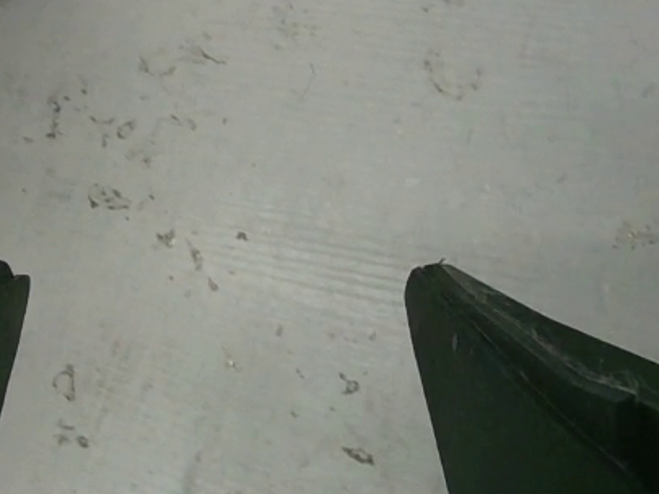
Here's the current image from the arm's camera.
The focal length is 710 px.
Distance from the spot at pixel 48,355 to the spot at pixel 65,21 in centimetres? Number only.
16.0
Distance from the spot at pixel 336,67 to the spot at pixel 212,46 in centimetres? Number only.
5.8
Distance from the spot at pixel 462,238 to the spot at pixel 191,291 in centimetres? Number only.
10.6
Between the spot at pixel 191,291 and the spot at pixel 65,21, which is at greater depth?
spot at pixel 65,21
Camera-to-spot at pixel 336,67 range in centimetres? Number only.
29.0
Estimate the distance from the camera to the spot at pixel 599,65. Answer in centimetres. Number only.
26.9
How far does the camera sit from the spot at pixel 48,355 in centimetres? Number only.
28.8
